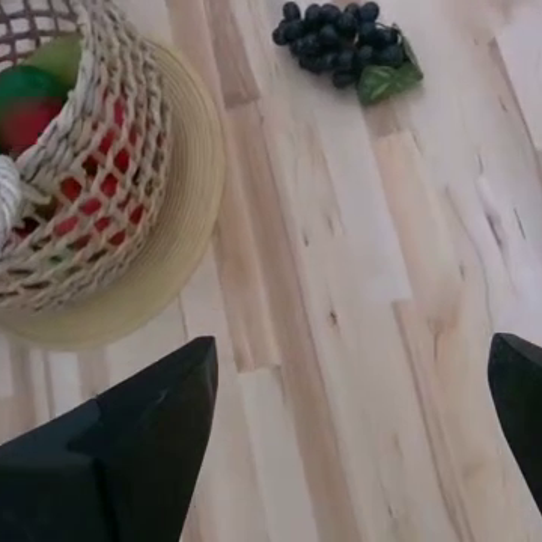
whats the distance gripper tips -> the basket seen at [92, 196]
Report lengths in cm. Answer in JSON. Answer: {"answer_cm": 31.5}
